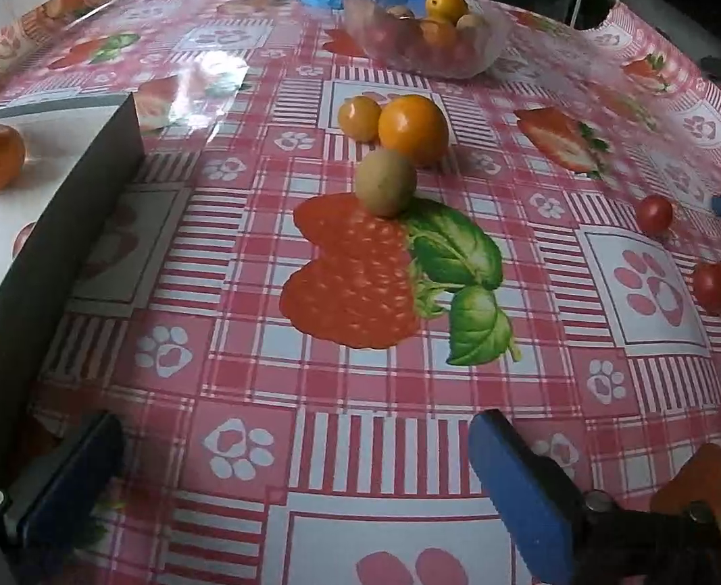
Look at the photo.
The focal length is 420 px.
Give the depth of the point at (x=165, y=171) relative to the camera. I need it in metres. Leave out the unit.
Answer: 0.172
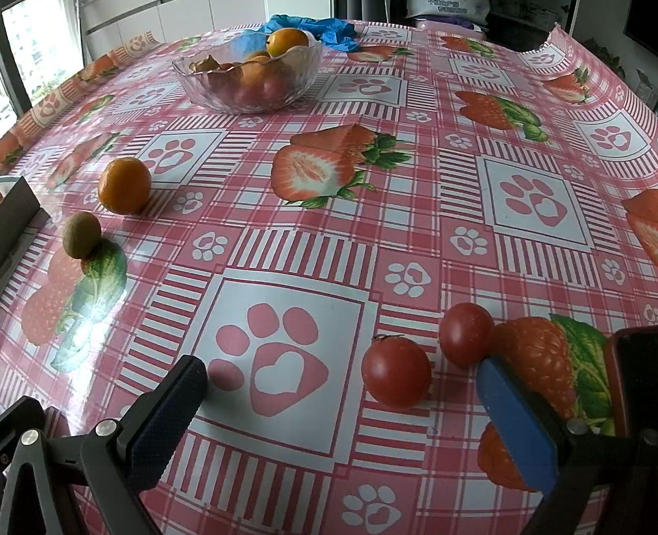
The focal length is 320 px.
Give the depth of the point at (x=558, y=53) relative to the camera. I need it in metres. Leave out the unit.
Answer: 0.303
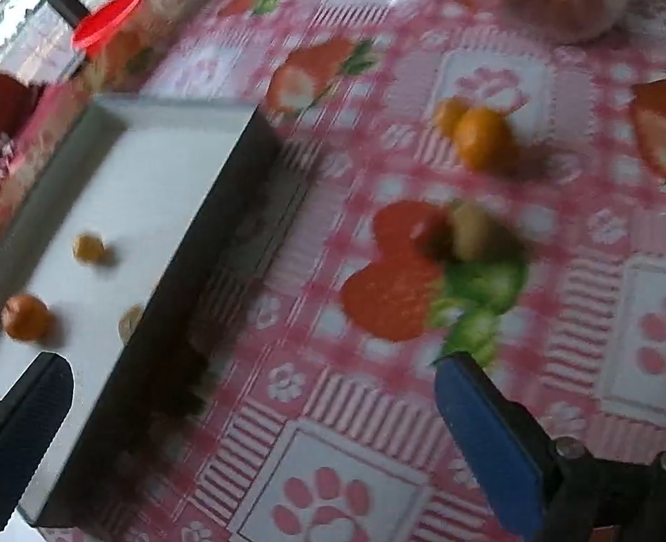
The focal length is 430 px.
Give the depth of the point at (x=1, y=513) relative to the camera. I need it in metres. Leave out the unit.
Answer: 0.058
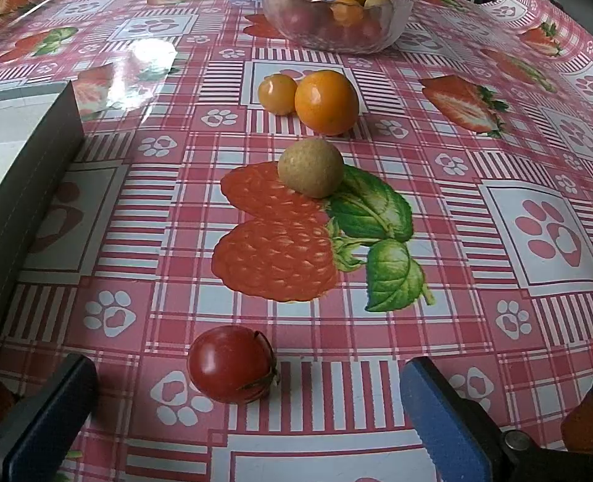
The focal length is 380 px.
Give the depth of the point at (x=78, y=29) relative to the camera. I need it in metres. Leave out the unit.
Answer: 0.296
